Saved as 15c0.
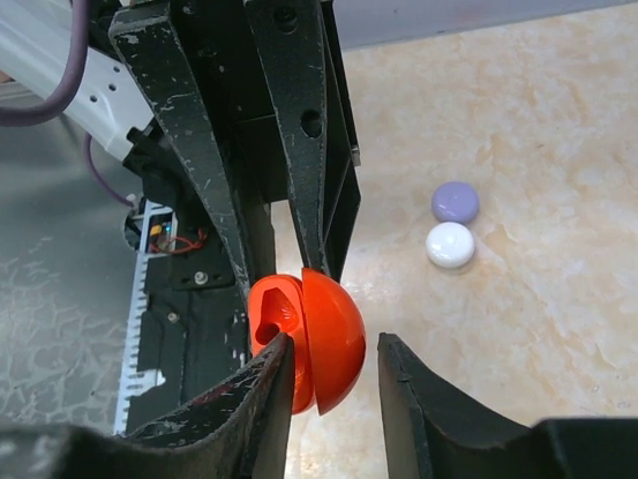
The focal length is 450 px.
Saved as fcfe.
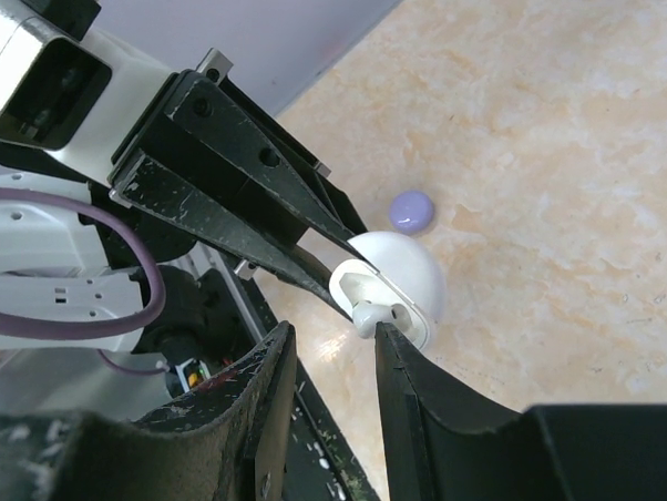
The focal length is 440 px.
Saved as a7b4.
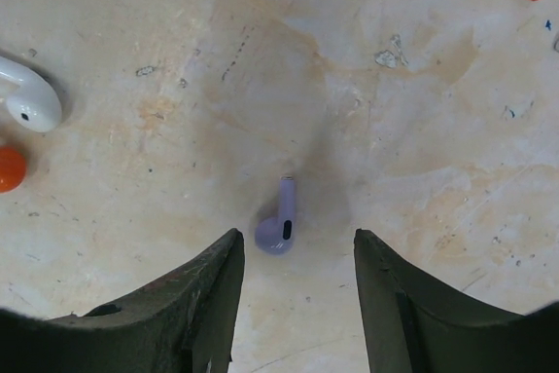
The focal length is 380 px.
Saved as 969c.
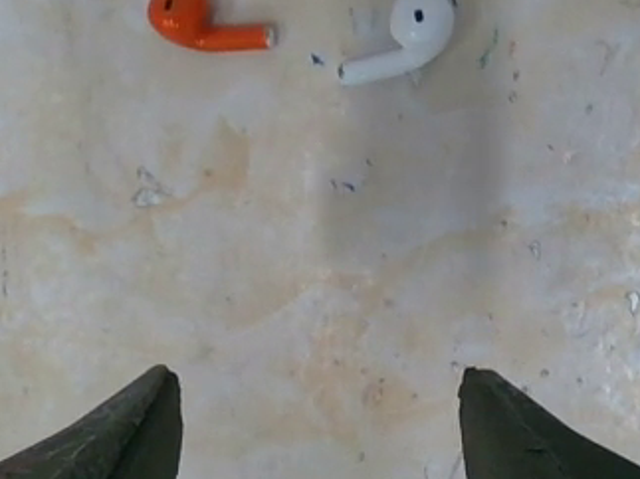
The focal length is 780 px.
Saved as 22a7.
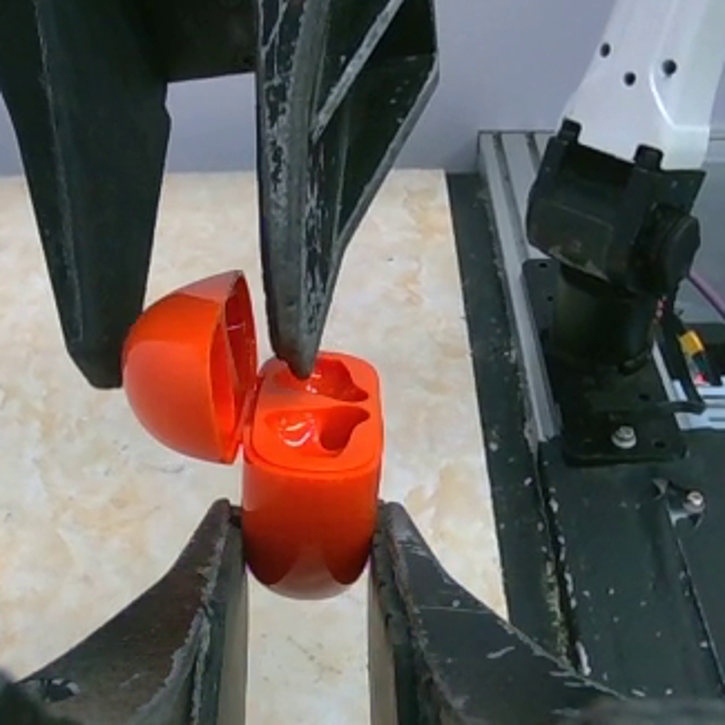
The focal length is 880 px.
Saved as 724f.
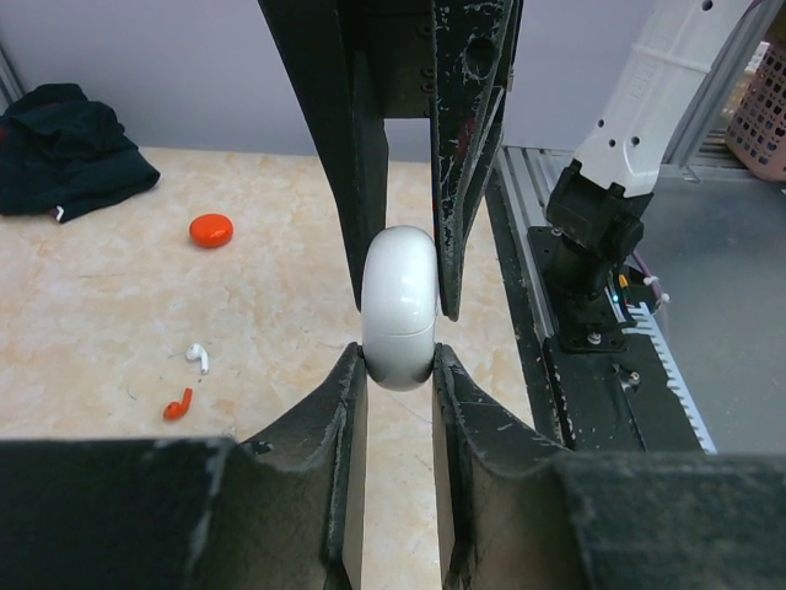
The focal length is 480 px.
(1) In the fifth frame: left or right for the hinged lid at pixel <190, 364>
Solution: It's left for the hinged lid at pixel <190, 364>.
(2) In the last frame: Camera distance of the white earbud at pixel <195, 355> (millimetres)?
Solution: Close to 447 millimetres.
